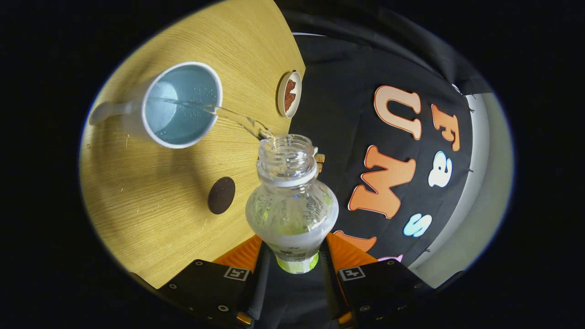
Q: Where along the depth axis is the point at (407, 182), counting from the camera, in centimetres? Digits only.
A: 60.4
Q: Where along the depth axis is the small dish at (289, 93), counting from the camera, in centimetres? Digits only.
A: 50.5
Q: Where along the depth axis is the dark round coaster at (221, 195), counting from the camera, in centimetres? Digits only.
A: 32.9
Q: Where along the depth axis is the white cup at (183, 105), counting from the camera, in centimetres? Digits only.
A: 11.5
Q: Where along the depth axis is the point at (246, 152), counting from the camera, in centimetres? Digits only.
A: 39.3
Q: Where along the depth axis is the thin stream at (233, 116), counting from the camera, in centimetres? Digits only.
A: 28.3
